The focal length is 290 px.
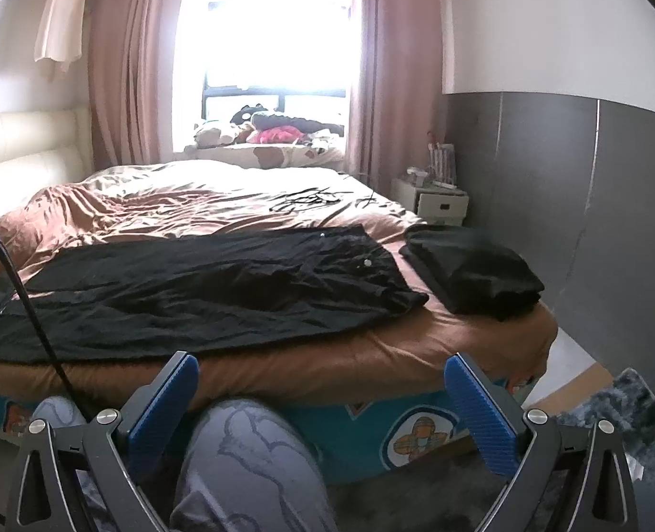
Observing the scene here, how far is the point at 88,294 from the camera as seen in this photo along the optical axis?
475 mm

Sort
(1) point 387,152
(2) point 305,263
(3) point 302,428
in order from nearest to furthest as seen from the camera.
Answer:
(3) point 302,428 → (2) point 305,263 → (1) point 387,152

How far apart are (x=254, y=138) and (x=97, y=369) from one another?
77.14 inches

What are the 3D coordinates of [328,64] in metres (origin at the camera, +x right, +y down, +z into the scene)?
(0.025, -1.828, 2.273)

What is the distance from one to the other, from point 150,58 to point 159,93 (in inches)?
10.52

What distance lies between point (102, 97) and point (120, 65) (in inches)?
9.54

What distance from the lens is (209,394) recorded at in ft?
1.13

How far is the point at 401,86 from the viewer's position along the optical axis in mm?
1631

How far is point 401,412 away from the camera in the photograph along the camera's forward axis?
435 millimetres

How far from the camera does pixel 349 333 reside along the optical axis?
0.42 metres

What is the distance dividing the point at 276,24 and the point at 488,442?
9.635 feet

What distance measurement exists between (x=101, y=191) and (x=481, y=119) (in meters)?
2.08

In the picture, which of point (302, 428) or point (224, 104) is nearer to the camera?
point (302, 428)

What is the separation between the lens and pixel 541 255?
121.8 cm

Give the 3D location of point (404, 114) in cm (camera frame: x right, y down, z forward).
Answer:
(50.2, -97.7, 171.0)

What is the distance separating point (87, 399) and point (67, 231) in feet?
2.62

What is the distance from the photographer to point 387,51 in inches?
59.36

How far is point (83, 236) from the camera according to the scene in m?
0.73

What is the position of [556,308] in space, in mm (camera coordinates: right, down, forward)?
(1113, 201, 1126)

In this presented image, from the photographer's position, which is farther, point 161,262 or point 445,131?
point 445,131

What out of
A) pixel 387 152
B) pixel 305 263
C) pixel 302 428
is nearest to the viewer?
pixel 302 428

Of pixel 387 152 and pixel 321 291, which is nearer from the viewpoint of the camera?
pixel 321 291

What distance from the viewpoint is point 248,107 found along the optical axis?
7.391 feet
